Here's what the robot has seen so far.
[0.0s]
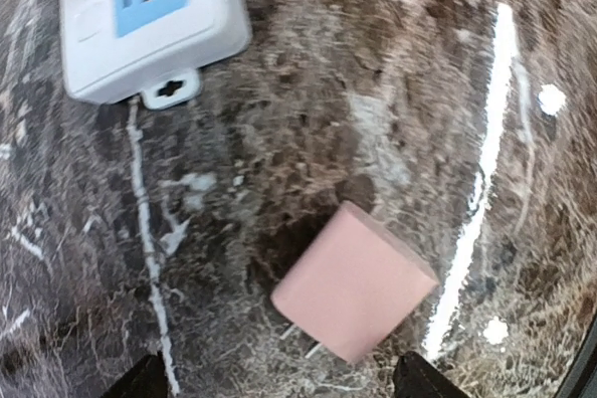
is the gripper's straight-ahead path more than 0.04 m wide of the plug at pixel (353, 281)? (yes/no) no
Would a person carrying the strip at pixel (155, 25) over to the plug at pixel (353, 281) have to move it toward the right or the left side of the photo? right
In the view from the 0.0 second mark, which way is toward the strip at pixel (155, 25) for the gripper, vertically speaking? up
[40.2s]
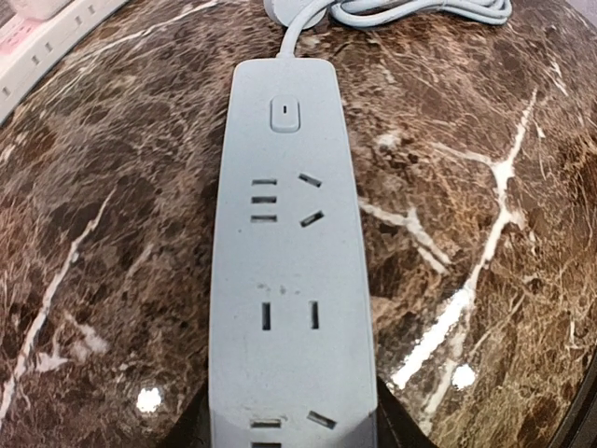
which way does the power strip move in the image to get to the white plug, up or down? up
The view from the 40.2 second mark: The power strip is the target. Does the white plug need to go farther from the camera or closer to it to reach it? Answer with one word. closer
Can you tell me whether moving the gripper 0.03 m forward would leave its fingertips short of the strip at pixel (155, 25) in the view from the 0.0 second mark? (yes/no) yes
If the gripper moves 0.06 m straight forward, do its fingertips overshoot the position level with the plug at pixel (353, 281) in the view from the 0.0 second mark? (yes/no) yes
